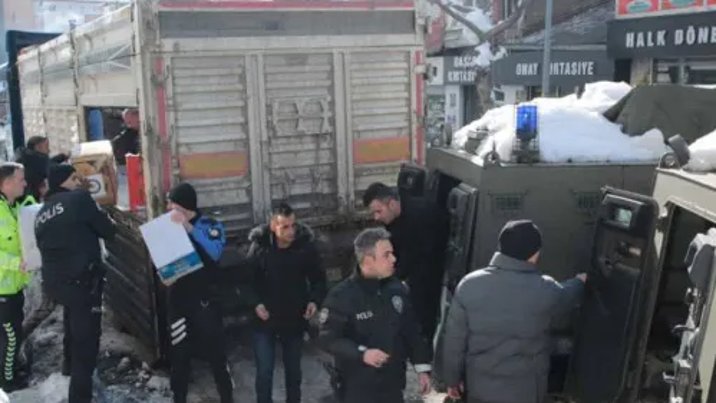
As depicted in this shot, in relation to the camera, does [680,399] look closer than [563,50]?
Yes

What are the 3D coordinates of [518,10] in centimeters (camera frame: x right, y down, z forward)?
(460, -548, 2351)

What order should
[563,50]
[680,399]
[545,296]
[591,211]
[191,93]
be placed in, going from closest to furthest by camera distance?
[680,399], [545,296], [591,211], [191,93], [563,50]

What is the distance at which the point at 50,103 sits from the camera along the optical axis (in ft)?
34.0

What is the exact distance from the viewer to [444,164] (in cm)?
589

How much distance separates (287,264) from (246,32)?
2.37 meters

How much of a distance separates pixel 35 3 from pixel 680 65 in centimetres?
4328

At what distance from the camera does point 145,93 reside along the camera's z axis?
616 cm

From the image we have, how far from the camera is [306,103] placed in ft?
22.6

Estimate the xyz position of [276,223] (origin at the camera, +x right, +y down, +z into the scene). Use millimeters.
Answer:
(-524, 138, 5076)

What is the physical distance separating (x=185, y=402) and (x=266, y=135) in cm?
232

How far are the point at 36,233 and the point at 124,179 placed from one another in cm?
289

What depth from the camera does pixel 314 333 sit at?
584 centimetres

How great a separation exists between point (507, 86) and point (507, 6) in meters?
3.43

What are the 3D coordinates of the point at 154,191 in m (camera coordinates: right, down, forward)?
(-1.63, -0.08, 6.31)

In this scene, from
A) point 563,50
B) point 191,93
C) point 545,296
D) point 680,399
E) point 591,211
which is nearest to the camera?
point 680,399

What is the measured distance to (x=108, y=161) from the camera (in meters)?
6.98

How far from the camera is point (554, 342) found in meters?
4.32

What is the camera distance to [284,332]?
206 inches

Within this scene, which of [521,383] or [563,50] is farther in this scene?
[563,50]

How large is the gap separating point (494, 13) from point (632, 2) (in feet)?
24.0

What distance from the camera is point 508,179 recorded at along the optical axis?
4.83 metres

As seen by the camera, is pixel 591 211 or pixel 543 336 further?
pixel 591 211
